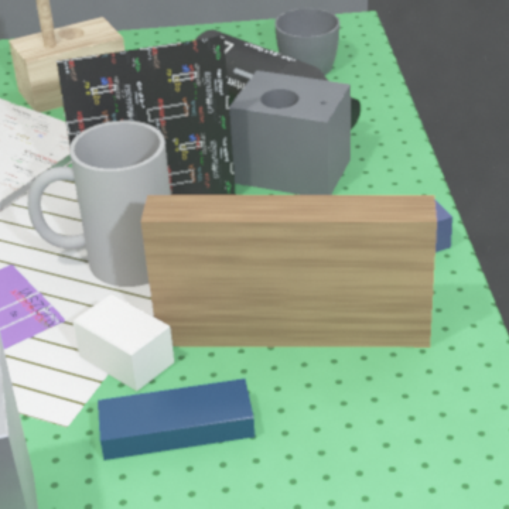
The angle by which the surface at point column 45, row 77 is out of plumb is 0°.
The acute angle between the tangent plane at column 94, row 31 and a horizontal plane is 0°.
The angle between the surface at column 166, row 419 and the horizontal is 0°.
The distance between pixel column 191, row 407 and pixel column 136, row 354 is 0.055 m.
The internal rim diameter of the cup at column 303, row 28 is 0.058 m.
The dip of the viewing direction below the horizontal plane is 37°.
